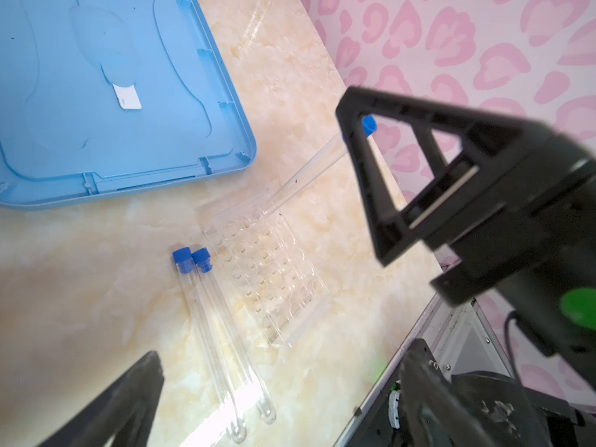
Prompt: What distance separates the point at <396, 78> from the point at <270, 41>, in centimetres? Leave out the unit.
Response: 25.6

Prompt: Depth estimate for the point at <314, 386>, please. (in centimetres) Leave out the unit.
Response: 26.7

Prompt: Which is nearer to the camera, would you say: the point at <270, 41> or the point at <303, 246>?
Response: point at <303, 246>

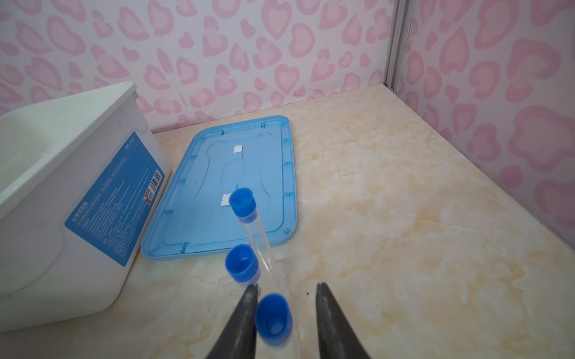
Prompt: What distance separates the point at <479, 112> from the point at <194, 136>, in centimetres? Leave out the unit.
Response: 62.4

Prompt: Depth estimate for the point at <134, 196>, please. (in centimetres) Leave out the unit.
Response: 32.1

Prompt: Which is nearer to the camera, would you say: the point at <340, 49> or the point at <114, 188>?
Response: point at <114, 188>

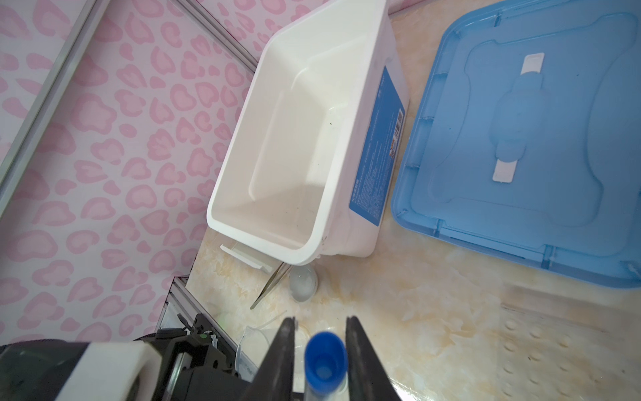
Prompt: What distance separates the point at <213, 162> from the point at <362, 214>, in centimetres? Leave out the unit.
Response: 65.8

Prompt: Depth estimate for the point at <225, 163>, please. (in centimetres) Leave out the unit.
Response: 36.0

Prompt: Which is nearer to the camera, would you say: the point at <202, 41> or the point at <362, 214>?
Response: point at <362, 214>

